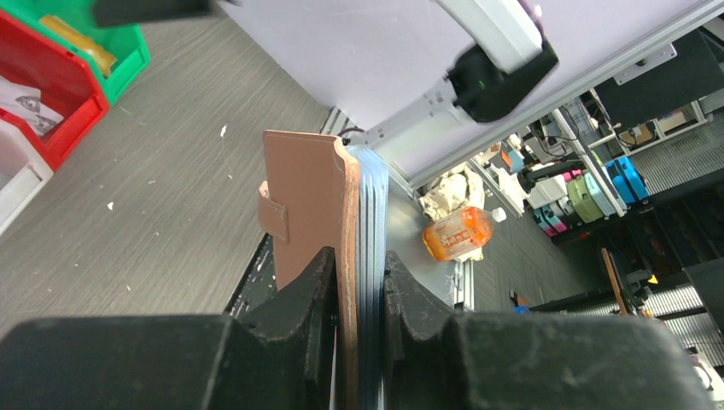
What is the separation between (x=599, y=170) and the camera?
3.179 feet

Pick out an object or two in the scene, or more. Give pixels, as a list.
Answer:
- edge-on card holder (312, 196)

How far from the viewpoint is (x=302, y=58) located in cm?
83.8

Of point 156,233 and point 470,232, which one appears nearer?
point 156,233

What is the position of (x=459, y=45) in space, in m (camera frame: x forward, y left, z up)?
(0.760, -0.203, 0.335)

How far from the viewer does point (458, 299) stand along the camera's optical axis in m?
0.938

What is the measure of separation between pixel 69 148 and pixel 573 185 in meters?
4.851

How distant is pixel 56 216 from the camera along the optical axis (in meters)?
0.407

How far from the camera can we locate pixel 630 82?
2.761ft

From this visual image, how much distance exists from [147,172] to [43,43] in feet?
0.578

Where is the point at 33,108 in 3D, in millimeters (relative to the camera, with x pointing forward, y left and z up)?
(432, 389, 117)

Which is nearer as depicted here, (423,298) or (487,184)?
(423,298)

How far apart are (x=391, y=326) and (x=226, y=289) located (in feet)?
1.630

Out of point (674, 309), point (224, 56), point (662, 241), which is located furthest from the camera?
point (662, 241)

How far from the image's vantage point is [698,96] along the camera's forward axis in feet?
2.579

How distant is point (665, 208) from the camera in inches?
165.59

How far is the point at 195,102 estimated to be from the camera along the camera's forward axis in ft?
2.031

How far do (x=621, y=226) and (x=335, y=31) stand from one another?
5020 mm
